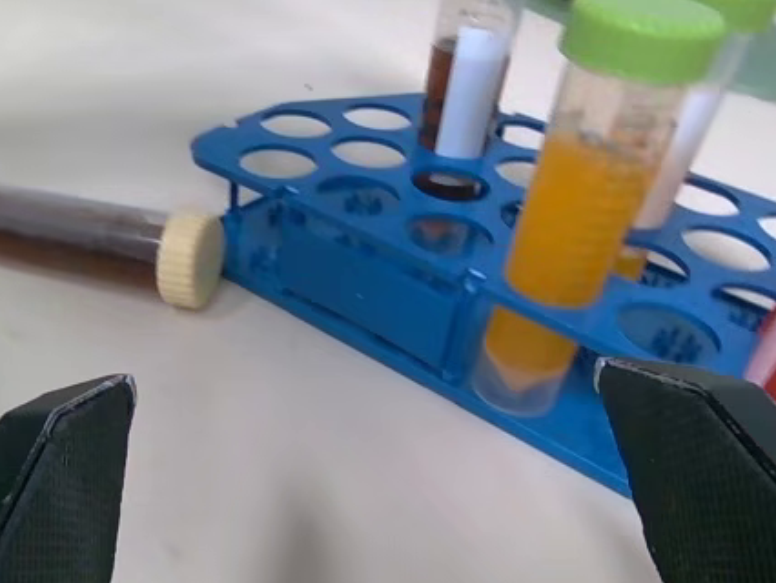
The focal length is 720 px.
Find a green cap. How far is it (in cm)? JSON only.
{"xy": [642, 35], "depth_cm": 14.9}
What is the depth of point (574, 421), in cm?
22.1
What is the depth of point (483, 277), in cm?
20.6
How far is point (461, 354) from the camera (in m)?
0.223
